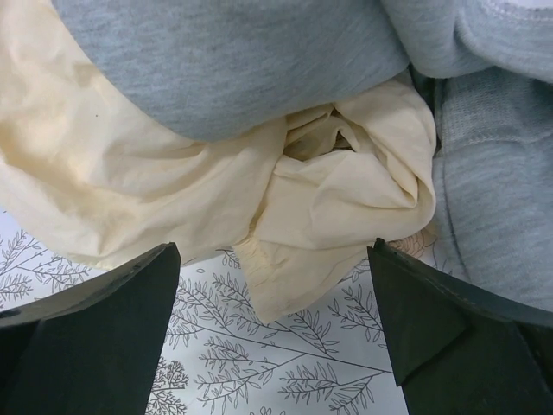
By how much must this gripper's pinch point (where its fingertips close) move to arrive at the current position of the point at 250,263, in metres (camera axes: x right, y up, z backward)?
(-0.013, -0.009, -0.029)

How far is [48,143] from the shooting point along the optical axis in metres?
0.15

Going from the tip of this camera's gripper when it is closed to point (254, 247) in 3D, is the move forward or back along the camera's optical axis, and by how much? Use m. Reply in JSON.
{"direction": "forward", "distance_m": 0.027}

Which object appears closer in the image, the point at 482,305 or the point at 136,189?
the point at 482,305

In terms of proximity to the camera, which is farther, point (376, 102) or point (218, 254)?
point (218, 254)

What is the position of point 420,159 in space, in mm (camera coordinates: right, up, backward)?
(59, 22, -139)

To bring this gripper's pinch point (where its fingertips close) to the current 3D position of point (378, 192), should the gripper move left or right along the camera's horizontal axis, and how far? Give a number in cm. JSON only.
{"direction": "right", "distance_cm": 4.3}

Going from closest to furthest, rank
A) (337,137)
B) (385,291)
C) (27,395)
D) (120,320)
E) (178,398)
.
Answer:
(27,395) < (120,320) < (385,291) < (337,137) < (178,398)

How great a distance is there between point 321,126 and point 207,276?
0.11 metres

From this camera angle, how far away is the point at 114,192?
155 millimetres

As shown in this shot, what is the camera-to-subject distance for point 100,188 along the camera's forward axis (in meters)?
0.15

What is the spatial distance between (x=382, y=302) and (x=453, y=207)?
0.168 feet

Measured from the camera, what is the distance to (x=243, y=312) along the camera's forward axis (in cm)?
19.2

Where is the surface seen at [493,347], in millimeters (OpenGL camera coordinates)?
(42, -26, -65)

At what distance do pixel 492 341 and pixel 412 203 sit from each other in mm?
83

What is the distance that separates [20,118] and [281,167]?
0.12 meters

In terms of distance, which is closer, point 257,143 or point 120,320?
point 120,320

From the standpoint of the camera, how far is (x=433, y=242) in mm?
168

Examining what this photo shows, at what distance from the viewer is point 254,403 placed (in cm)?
17.8

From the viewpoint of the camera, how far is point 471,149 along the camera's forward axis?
5.61 inches

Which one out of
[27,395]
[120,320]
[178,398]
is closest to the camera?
[27,395]

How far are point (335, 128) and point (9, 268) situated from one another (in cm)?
26.9

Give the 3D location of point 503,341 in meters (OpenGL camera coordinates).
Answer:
(0.042, -0.024, -0.062)

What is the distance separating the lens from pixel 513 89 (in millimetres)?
141

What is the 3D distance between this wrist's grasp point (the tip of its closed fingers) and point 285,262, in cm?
2.3

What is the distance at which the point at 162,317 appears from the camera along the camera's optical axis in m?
0.13

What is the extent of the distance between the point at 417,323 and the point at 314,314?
8.5 cm
